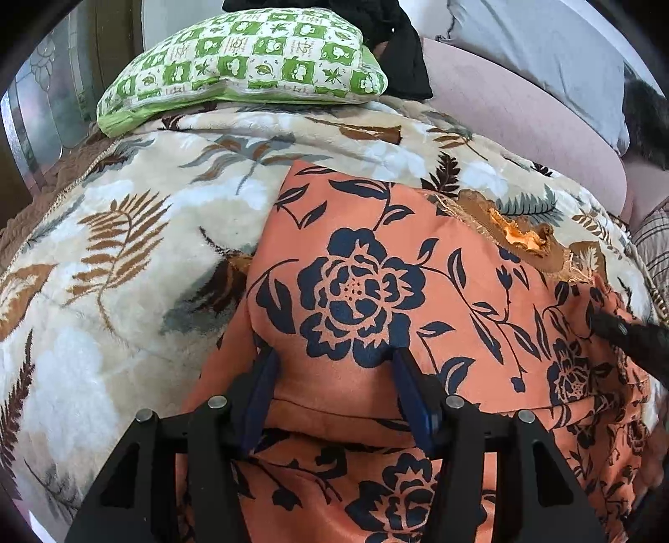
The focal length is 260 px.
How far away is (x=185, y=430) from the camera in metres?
0.06

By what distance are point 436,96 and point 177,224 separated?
0.46 metres

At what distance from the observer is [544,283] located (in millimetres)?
171

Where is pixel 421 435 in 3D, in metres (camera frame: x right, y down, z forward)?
(0.027, 0.046, 0.067)

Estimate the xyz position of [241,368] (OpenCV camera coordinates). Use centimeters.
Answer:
(-4.2, 3.7, 10.8)

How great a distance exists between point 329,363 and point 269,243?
0.07 meters

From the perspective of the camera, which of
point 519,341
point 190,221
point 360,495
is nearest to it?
point 360,495

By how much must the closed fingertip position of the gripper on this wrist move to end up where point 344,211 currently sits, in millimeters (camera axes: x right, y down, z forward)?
(7, -80, 19)

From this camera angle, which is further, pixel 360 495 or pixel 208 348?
pixel 208 348

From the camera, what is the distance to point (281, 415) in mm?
103

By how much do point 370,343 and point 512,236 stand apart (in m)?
0.20

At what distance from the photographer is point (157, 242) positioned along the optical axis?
0.17 meters

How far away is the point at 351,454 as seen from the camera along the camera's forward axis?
3.93 inches

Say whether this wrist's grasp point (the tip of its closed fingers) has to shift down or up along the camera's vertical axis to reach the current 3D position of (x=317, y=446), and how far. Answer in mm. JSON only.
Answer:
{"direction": "down", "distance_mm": 37}

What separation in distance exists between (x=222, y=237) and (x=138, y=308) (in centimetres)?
7.9

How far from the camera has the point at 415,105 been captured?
1.151ft

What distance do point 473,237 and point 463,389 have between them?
0.381 ft

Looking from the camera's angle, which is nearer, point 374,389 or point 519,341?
point 374,389

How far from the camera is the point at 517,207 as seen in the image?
261 mm

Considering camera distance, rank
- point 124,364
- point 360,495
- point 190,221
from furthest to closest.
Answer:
1. point 190,221
2. point 124,364
3. point 360,495

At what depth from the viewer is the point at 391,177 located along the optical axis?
0.25 metres

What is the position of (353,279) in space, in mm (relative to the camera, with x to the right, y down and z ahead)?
(10, -4, 134)

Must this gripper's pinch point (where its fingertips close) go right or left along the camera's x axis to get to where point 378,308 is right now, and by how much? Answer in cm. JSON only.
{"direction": "right", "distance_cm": 2.3}

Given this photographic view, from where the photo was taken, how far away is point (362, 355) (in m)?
0.12

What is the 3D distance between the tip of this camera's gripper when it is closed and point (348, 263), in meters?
0.05

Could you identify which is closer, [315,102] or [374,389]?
[374,389]

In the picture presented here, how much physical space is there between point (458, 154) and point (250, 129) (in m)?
0.29
